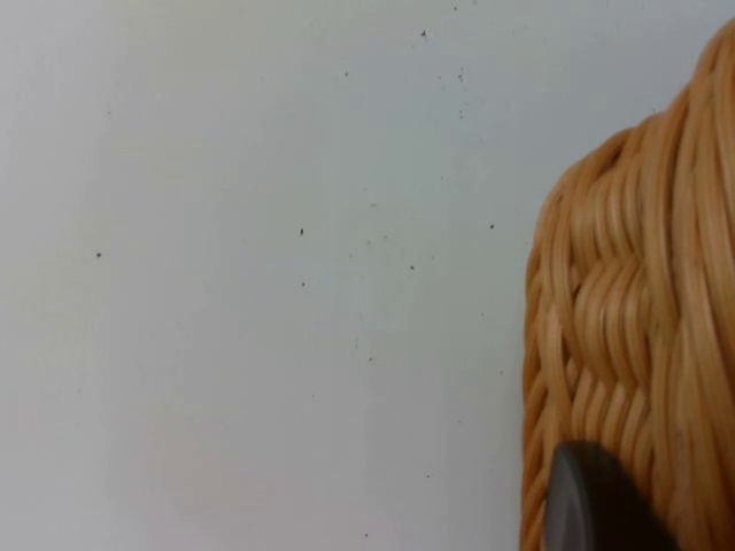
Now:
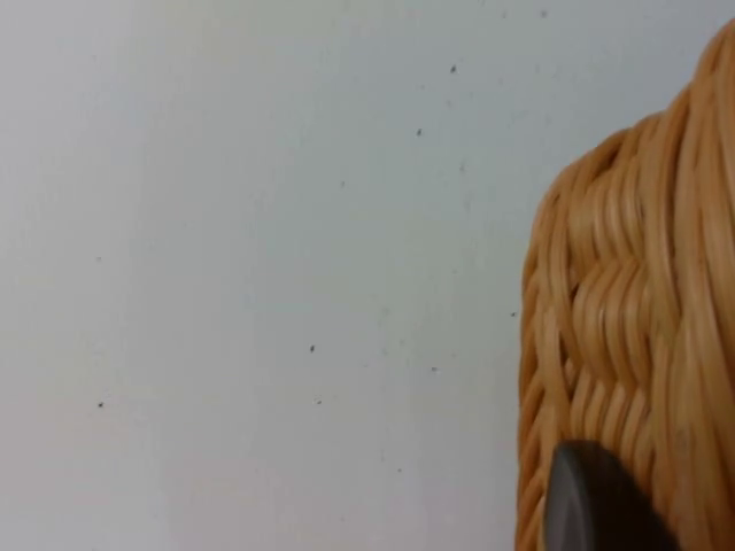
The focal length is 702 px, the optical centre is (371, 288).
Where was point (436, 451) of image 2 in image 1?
[410, 344]
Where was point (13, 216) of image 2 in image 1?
[29, 62]
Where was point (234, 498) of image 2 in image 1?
[219, 360]
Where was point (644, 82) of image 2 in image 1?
[634, 24]
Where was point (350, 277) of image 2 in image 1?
[344, 168]
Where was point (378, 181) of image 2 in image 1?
[378, 81]
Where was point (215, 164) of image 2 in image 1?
[225, 41]
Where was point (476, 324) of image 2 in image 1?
[457, 230]
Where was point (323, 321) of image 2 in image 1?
[315, 207]
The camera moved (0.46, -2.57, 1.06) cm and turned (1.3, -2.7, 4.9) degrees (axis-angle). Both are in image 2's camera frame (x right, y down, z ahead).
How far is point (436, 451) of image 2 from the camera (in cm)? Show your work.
In image 1: (410, 344)
Lens distortion: small
Without the rotation = (410, 344) rotated by (-1.3, 2.7, -4.9) degrees = (449, 355)
Parallax in y = 355 − 451 = -96 px
Pixels from centre = 355 − 288 = 67 px
Depth = (focal length × move down − pixels from centre × move ahead) ÷ parallax = (702 × (-2.57) − 67 × 1.06) ÷ (-96) = (-1804.14 − 71.02) ÷ (-96) = -1875.16 ÷ (-96) = 19.5 cm
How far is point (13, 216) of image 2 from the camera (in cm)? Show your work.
In image 1: (29, 62)
Lens distortion: small
Without the rotation = (29, 62) rotated by (-1.3, 2.7, -4.9) degrees = (54, 112)
Parallax in y = 112 − 216 = -104 px
Pixels from centre = 112 − 288 = -176 px
Depth = (focal length × move down − pixels from centre × move ahead) ÷ parallax = (702 × (-2.57) − (-176) × 1.06) ÷ (-104) = (-1804.14 − (-186.56)) ÷ (-104) = -1617.58 ÷ (-104) = 15.6 cm
